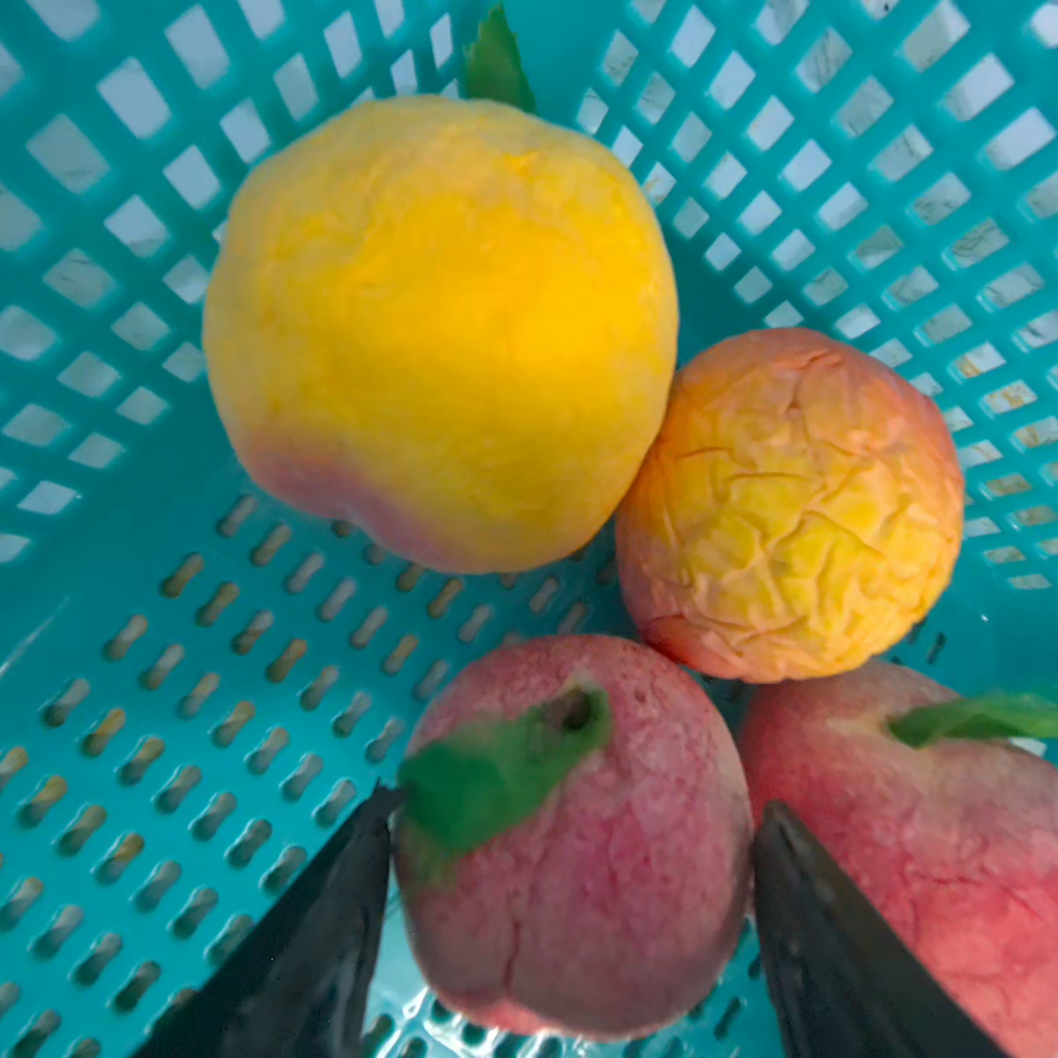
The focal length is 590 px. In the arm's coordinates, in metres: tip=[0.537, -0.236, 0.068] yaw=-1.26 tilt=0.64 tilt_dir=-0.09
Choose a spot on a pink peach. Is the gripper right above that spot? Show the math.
Pink peach: at (568, 880)
Going straight down, the gripper lands at: (561, 832)
Gap right in the image ≈ -0.003 m
Gap up in the image ≈ -0.001 m
Image right, in the arm's axes = (cos(yaw), sin(yaw)) = (cos(-1.26), sin(-1.26)) = (0.306, -0.952)
Image up, in the arm's axes = (-sin(yaw), cos(yaw)) = (0.952, 0.306)
Move = gap right × image right + gap up × image up = -0.003 × (0.306, -0.952) + (-0.001) × (0.952, 0.306) = (-0.002, 0.003) m
Target = tip + move = (0.537, -0.236) + (-0.002, 0.003) = (0.535, -0.233) m
Length of the move = √((-0.002)² + 0.003²) = 0.004 m
Lined up (within 0.02 m)? 0.004 < 0.02, so yes
